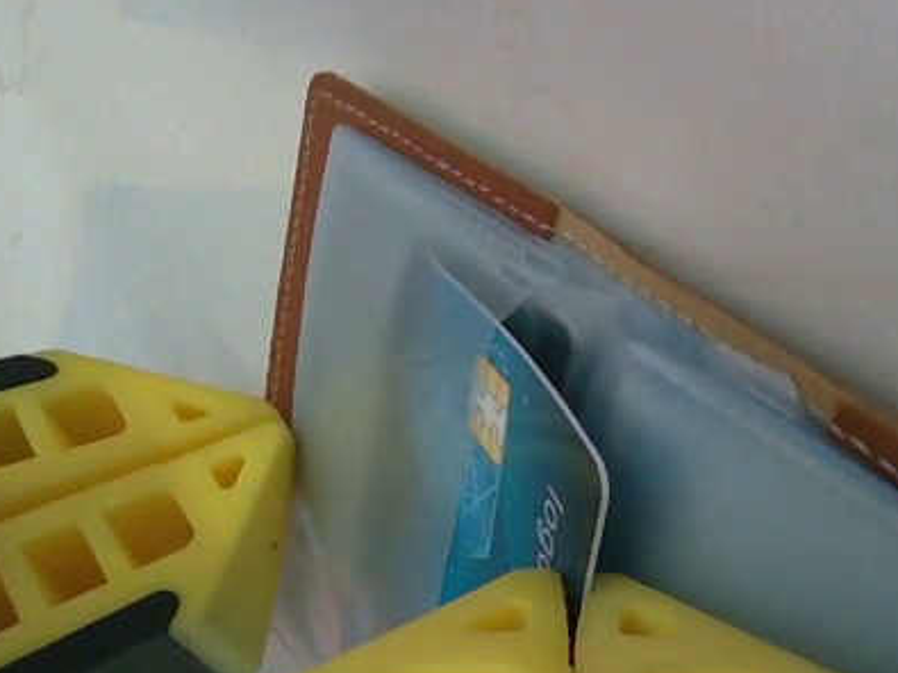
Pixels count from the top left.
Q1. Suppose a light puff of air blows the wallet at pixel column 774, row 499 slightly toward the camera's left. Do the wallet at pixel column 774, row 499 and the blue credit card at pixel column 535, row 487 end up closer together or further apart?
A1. closer together

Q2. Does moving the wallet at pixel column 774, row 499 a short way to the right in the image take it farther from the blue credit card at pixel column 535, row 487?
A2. yes

